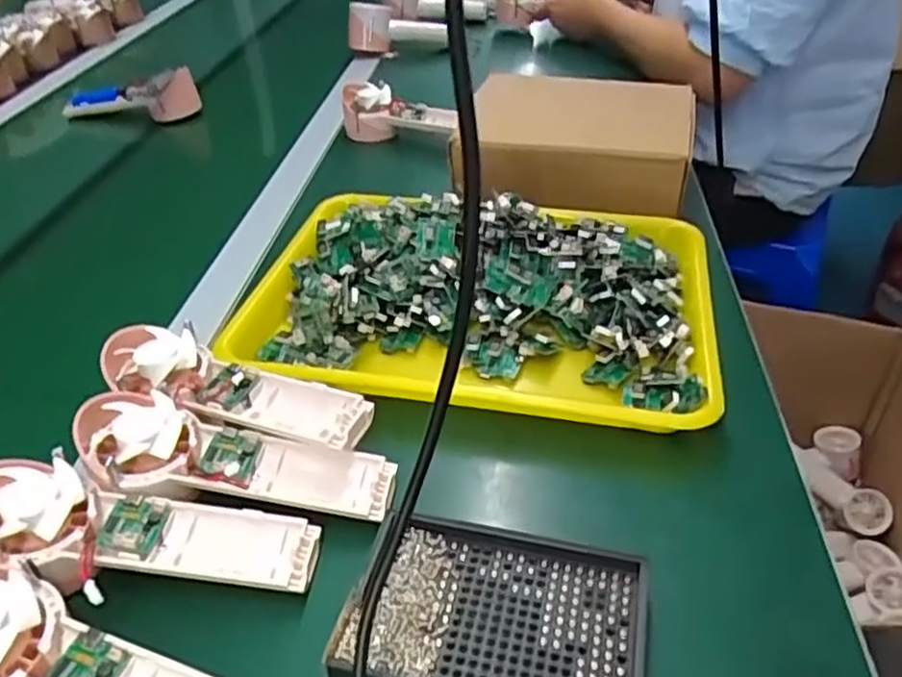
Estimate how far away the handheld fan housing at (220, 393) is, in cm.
44.1
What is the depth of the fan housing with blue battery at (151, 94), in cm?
86.9
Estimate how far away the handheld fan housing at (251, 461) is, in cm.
40.2
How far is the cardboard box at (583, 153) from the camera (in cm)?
69.6
